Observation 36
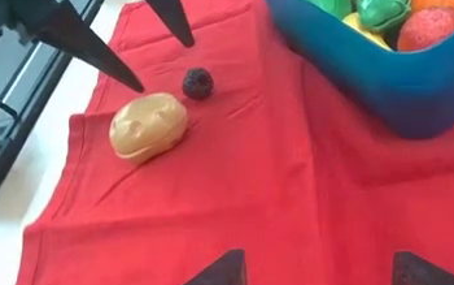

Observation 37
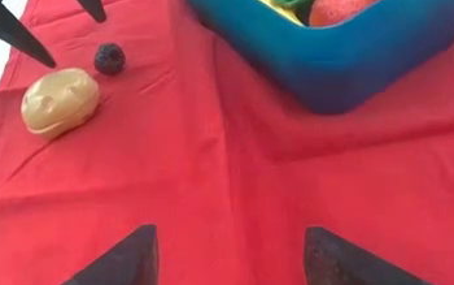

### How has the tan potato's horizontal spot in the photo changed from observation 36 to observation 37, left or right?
left

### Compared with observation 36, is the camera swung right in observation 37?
yes

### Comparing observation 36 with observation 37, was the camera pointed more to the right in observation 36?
no

